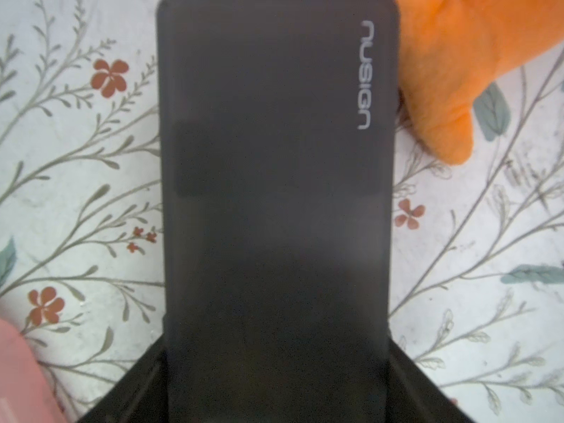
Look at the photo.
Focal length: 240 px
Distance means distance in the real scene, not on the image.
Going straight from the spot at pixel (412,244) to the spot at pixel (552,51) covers 8.7 centimeters.
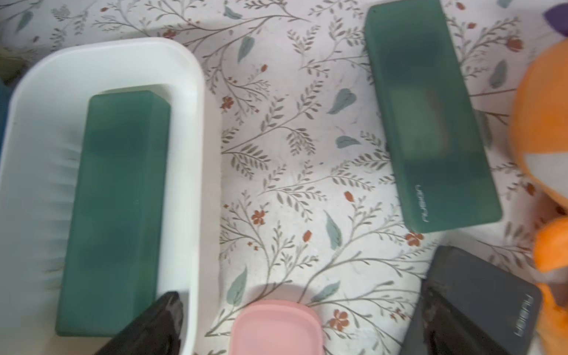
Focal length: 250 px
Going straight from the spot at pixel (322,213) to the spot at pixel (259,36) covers 18.9 centimeters.
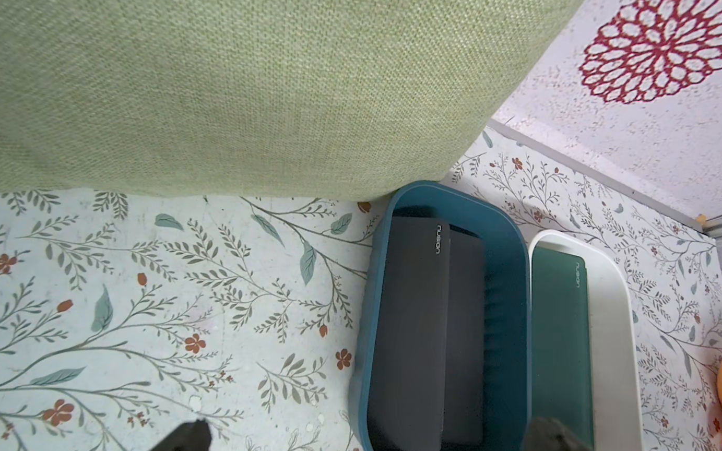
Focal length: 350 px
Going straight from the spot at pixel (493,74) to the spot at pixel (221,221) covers 24.5 centimeters.
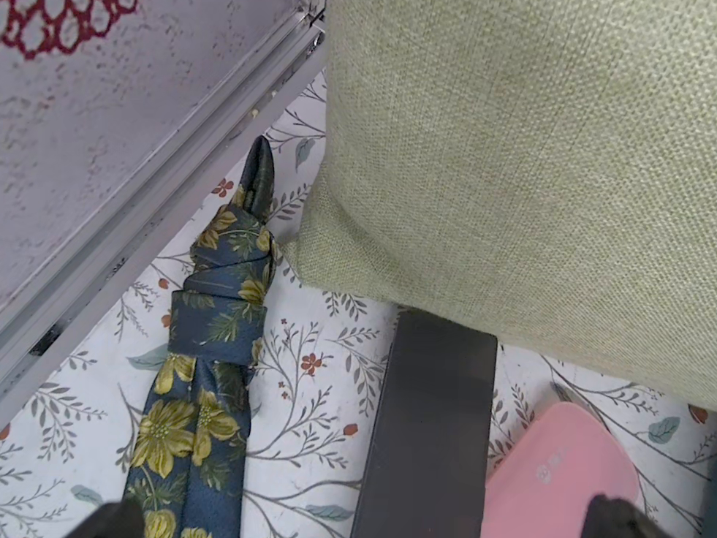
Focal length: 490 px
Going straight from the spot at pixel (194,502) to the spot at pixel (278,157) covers 22.9 centimeters.
